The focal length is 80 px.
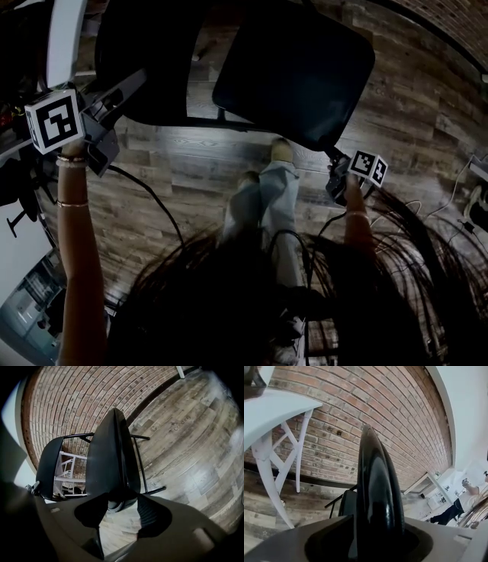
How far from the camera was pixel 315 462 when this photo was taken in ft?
2.162

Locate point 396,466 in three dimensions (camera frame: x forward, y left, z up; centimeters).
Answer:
(102.4, -38.6, -2.7)

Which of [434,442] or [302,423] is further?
[434,442]

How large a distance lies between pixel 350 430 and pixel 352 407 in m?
0.159

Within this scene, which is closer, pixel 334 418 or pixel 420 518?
pixel 334 418

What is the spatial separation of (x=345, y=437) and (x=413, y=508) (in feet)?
6.238

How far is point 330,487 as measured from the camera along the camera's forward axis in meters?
0.872

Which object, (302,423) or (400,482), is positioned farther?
(400,482)

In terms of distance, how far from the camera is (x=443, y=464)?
4.996 feet

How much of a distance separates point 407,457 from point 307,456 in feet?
3.513

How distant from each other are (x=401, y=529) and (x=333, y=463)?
2.457 ft

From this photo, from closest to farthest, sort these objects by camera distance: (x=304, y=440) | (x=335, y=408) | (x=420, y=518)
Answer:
1. (x=335, y=408)
2. (x=304, y=440)
3. (x=420, y=518)

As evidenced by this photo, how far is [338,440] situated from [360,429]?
183 millimetres

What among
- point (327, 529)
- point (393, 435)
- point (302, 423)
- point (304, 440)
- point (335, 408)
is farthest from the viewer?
point (393, 435)

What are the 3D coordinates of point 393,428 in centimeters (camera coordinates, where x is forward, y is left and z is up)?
(67.4, -23.6, 30.8)

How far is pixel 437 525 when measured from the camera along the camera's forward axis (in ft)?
0.189

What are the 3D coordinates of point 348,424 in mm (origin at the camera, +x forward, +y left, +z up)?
(562, 127, 278)

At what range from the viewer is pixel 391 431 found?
686mm

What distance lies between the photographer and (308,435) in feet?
1.674

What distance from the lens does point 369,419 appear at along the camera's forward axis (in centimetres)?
57.5

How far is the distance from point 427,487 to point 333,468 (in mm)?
2805

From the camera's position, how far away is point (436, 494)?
8.259ft

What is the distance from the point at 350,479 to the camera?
0.934 m
